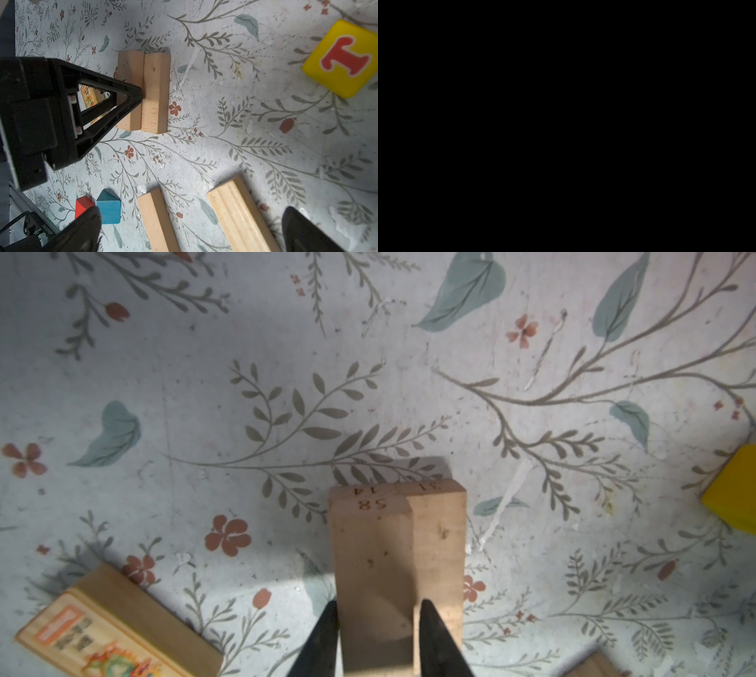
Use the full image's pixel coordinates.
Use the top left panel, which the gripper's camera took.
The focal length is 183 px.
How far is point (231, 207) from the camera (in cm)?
13.9
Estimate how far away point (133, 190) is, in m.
0.23
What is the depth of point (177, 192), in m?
0.19
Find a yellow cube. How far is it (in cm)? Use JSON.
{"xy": [350, 59], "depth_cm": 9.4}
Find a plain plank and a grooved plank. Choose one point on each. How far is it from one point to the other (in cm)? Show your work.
Plain plank: pixel (161, 232), depth ≈ 18.0 cm
Grooved plank: pixel (244, 224), depth ≈ 13.4 cm
Gap across the image ≈ 7.7 cm
Depth gap = 18.0 - 13.4 = 4.6 cm
Total distance = √(gap across the image² + depth gap²) = √(7.7² + 4.6²) = 9.0 cm
